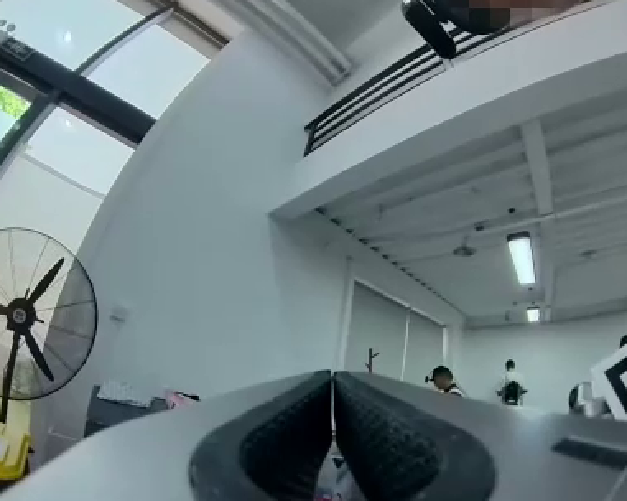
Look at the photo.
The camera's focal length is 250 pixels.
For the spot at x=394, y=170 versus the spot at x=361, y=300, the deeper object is the spot at x=361, y=300.
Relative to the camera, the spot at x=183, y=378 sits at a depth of 6.1 ft.
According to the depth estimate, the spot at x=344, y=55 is 11.8 ft from the camera.
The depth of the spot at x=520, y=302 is 14.3 ft.
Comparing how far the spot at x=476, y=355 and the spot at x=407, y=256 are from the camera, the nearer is the spot at x=407, y=256.
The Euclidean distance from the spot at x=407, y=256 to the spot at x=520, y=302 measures 10.9 ft.
